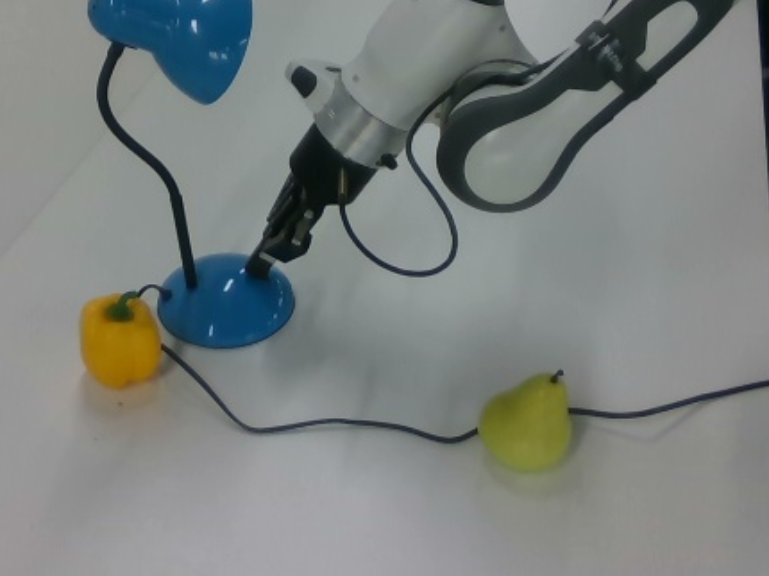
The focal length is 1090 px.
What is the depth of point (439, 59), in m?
0.902
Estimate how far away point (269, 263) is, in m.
1.068
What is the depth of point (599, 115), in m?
0.838
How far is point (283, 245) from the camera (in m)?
1.000
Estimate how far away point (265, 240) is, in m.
1.054
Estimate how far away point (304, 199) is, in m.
1.004
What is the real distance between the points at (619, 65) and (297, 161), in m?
0.302
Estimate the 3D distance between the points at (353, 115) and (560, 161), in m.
0.184
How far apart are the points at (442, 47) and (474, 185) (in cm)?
12.0
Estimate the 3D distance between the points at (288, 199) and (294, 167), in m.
0.035
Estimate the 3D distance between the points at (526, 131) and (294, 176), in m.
0.237
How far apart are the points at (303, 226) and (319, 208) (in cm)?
2.2
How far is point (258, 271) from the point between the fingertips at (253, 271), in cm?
1.7
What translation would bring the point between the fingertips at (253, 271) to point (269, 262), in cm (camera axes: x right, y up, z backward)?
1.6, 1.0, 2.6
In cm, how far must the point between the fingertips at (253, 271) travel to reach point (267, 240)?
5.3
